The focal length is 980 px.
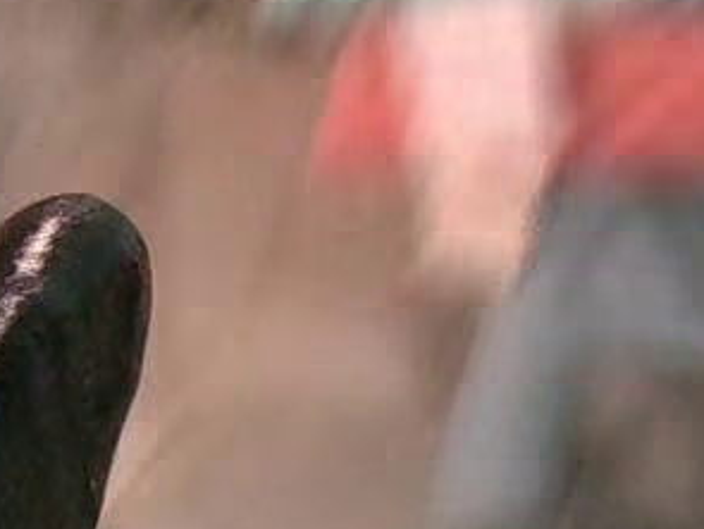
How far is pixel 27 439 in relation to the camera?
0.246ft

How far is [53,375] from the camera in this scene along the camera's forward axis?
8.0 centimetres

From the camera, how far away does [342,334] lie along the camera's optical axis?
2.535 feet

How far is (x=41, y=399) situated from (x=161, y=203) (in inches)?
29.86

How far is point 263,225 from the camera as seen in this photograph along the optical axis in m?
0.810

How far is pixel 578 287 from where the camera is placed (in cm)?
38.7

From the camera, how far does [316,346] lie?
76.9cm

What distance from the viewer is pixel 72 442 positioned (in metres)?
0.085

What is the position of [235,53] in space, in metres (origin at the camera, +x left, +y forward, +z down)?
(0.108, 0.906, -0.198)

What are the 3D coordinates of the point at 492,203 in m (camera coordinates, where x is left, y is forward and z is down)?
(-0.054, 0.371, -0.024)

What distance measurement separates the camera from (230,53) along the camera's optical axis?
0.906m

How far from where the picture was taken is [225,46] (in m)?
0.913

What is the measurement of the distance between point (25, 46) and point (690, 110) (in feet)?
2.439

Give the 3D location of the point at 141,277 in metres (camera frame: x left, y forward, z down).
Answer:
(0.022, 0.105, 0.001)

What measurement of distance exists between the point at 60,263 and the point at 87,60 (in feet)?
2.872

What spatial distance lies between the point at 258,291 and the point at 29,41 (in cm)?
36.2

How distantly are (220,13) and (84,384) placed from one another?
896 mm

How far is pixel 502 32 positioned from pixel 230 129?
0.580 meters
